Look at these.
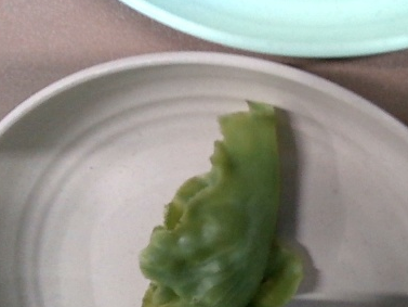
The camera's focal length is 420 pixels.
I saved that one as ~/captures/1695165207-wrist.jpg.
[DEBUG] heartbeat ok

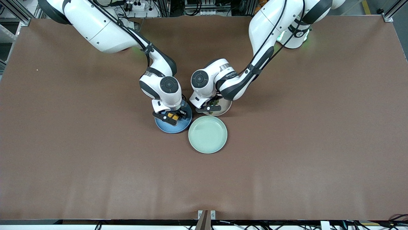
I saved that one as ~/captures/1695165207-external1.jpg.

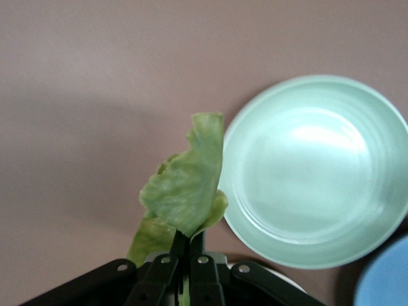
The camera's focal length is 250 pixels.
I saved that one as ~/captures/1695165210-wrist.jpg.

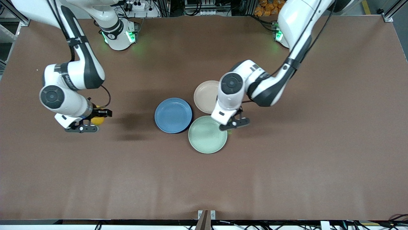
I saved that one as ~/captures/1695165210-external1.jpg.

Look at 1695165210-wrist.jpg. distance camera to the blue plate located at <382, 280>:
11.0 inches
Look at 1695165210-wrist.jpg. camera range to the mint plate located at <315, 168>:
10.4 inches
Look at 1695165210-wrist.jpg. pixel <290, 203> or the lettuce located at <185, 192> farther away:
Pixel <290, 203>
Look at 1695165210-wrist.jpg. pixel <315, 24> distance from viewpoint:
9.7 inches
